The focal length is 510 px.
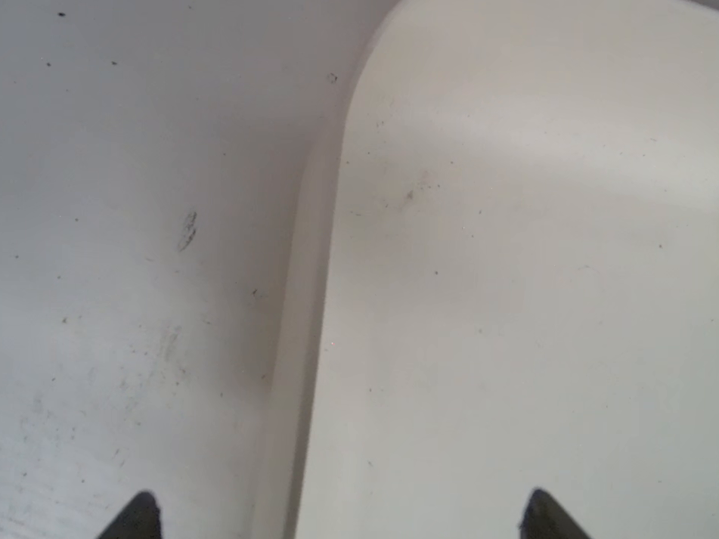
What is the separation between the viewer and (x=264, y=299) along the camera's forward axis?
0.174 m

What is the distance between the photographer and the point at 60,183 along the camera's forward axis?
0.510 feet

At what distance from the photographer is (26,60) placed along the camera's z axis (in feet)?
0.498

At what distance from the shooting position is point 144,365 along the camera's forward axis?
16.4 cm

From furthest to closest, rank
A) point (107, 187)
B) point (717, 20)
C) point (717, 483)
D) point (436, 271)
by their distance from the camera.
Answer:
point (717, 483)
point (436, 271)
point (107, 187)
point (717, 20)

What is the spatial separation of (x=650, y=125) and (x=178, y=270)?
0.594 ft

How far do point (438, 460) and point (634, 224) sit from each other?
120mm

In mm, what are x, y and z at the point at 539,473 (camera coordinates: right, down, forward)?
(67, 71, 203)

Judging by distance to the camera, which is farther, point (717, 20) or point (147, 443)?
point (147, 443)

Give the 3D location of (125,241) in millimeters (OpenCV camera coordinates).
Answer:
(-76, -9, 161)

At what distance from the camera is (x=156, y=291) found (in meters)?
0.164

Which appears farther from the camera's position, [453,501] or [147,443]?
[453,501]

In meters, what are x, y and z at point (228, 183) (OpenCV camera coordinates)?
(-0.045, -0.028, 0.170)

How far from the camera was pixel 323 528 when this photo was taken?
7.02 inches

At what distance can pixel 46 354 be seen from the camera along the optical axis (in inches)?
6.13

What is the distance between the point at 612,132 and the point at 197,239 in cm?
16.3

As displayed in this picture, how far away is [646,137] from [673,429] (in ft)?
0.365

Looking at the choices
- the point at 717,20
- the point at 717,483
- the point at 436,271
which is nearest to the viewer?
the point at 717,20

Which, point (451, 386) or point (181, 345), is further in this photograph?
point (451, 386)

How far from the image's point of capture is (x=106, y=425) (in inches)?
6.33

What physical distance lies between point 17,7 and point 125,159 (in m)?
0.056

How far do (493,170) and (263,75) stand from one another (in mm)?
92

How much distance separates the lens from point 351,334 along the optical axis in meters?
0.180
